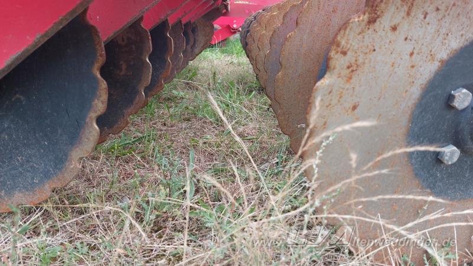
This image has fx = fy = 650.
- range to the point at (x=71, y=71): 1.48 m
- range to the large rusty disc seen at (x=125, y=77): 1.91 m
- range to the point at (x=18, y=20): 1.34 m
